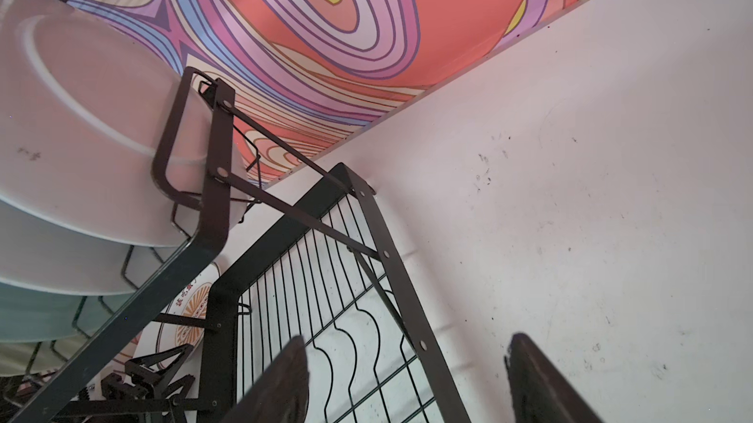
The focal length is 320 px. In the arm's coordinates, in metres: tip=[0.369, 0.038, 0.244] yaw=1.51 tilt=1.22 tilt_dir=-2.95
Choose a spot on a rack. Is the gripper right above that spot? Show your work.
Rack: pixel (349, 292)
Where the gripper would land: (566, 405)
Offset right in the image ≈ -0.210 m
Offset up in the image ≈ 0.115 m
Image right, in the arm's axes = (cos(yaw), sin(yaw)) = (cos(1.51), sin(1.51)) = (0.061, 0.998)
Image up, in the arm's axes = (-sin(yaw), cos(yaw)) = (-0.998, 0.061)
Move = offset right · image right + offset up · image up = -0.210 · (0.061, 0.998) + 0.115 · (-0.998, 0.061) = (-0.128, -0.203) m
Goal = tip + move = (0.369, 0.038) + (-0.128, -0.203) = (0.241, -0.165) m
Length of the move = √((-0.128)² + (-0.203)²) = 0.240 m
Lined up (within 0.02 m)? 0.240 ≥ 0.02, so no
